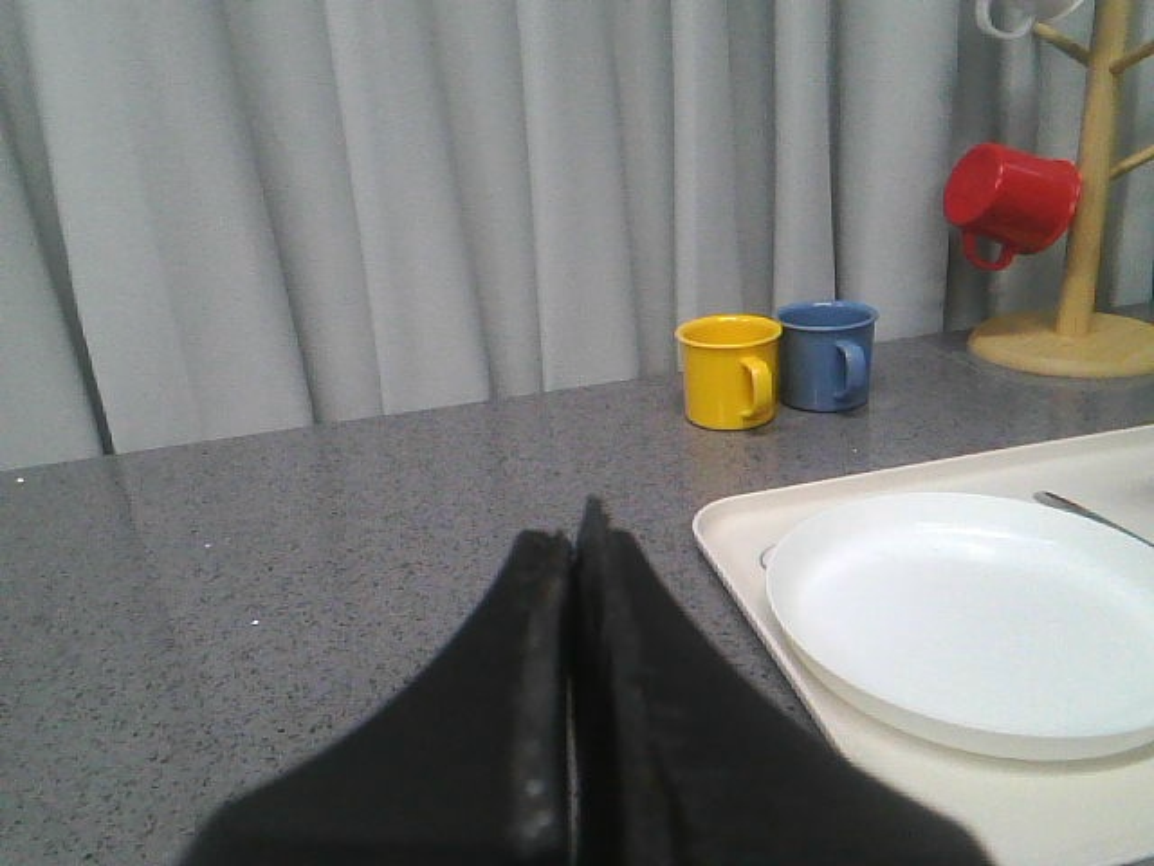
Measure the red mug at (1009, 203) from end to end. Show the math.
Actual span: about 10.1 cm
Edges: (993, 269), (1022, 152)
Span in pixels = sqrt((1022 - 993)^2 + (269 - 152)^2) = 121 px
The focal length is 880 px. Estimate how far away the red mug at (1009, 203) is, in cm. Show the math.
Depth = focal length * actual span / span in pixels = 880 * 10.1 / 121 = 73.5 cm
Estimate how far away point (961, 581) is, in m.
0.447
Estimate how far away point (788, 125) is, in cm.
74.4
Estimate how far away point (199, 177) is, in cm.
65.0
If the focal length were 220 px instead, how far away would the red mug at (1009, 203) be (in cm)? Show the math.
Depth = focal length * actual span / span in pixels = 220 * 10.1 / 121 = 18.4 cm
